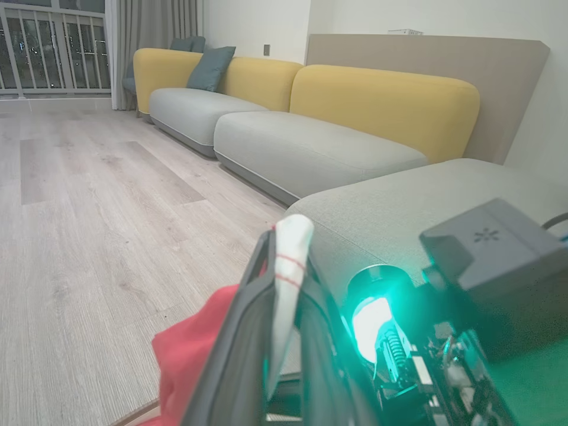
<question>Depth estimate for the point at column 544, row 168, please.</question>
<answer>1.56 m</answer>
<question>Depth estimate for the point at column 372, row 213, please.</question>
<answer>0.65 m</answer>
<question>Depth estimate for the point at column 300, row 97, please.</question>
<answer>2.05 m</answer>
